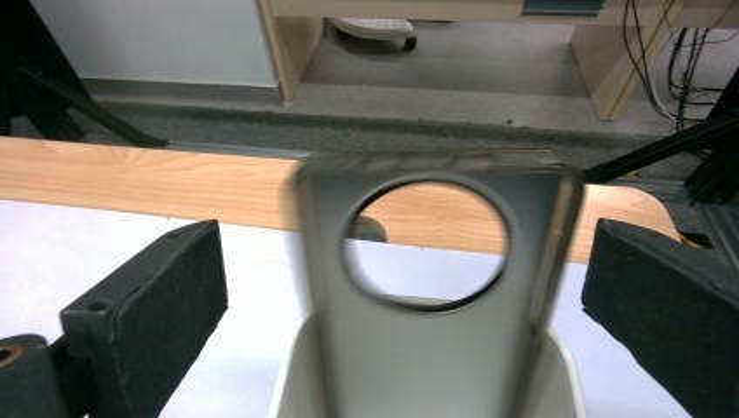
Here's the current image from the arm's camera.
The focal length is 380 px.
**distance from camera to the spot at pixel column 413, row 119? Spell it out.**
One hundred forty-one centimetres.

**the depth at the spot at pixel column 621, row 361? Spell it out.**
Twenty-two centimetres.

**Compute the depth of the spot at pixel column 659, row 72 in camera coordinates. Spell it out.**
One hundred thirty-six centimetres.

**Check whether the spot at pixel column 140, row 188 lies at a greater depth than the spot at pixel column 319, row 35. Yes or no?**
No.

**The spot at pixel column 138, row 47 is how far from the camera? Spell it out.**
One hundred thirty-seven centimetres.

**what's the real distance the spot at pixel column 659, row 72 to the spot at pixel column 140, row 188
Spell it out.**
One hundred sixty-nine centimetres.

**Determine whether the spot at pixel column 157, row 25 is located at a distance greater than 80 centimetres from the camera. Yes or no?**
Yes.

